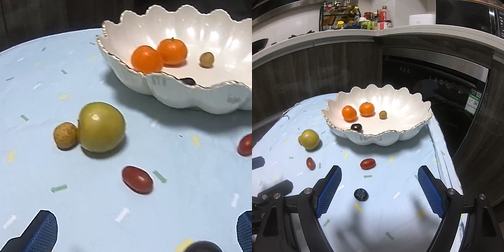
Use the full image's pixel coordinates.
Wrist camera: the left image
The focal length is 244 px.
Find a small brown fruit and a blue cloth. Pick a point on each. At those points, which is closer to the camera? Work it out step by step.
Small brown fruit: at (65, 135), depth ≈ 22.6 cm
Blue cloth: at (11, 114), depth ≈ 27.1 cm
Depths: 22.6 < 27.1
Closer: small brown fruit
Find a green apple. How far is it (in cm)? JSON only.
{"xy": [101, 132], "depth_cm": 20.8}
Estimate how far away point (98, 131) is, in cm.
20.7
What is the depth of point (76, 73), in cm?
34.0
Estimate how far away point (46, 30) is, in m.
0.554
